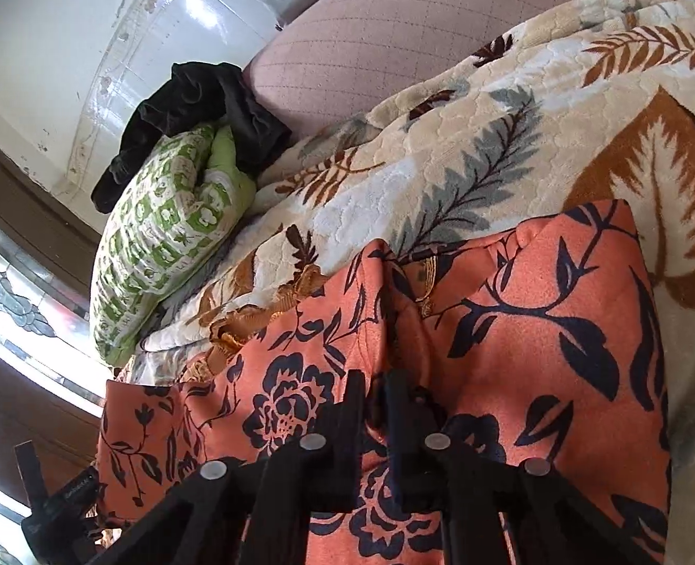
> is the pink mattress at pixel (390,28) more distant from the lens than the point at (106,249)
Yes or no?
no
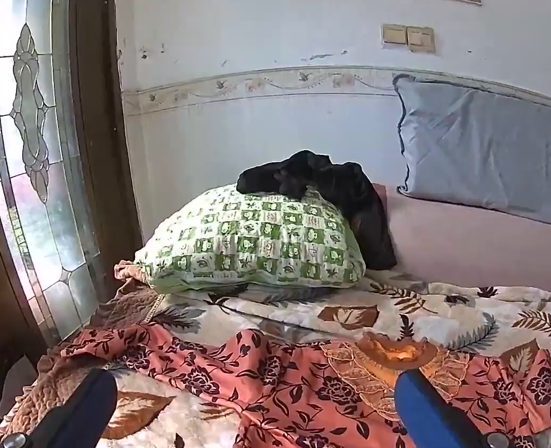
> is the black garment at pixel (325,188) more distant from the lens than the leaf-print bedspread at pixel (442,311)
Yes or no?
yes
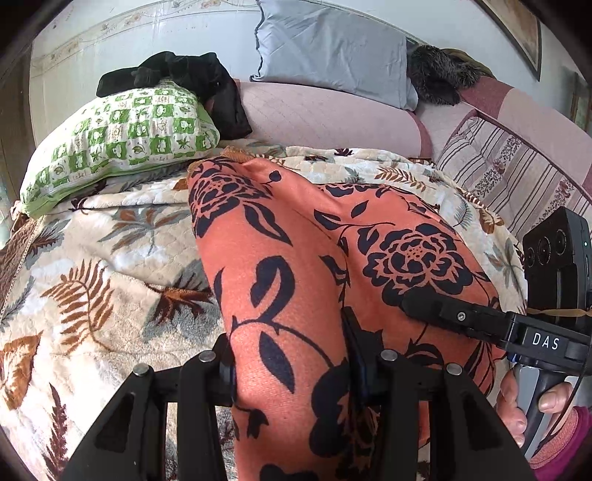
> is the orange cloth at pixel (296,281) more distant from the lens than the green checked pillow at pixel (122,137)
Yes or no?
no
